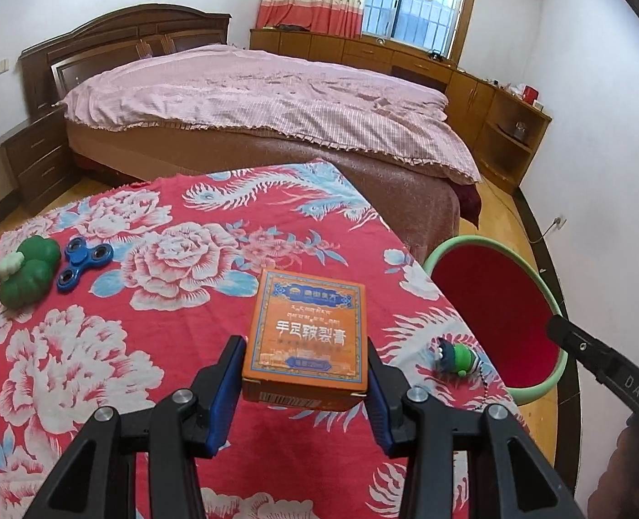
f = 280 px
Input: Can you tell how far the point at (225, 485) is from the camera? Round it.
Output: 5 inches
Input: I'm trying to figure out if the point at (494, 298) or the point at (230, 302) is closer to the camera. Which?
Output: the point at (230, 302)
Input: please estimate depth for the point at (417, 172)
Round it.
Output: 26 inches
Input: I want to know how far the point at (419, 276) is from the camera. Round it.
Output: 11 inches
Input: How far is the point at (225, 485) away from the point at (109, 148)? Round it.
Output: 53 inches
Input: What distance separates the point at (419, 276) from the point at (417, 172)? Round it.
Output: 19 inches
